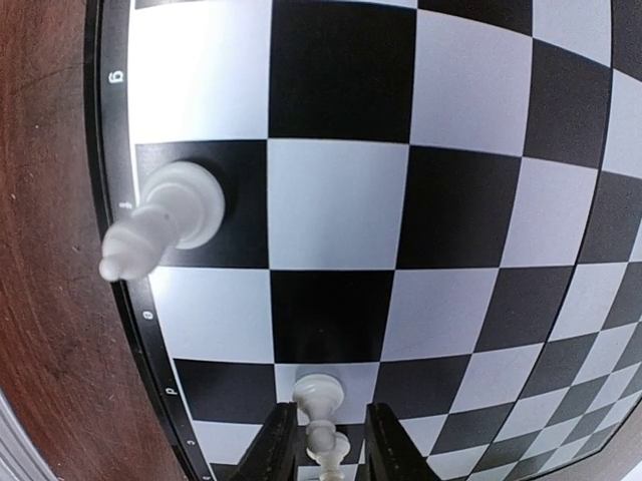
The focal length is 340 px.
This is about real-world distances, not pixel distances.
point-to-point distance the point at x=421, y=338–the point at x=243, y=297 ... 5.2 cm
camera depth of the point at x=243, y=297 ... 8.5 cm
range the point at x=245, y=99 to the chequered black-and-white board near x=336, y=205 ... 3.1 cm
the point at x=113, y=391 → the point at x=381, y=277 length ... 12.6 cm
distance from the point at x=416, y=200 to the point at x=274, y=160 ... 3.4 cm
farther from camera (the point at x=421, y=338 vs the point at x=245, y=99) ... the point at x=421, y=338
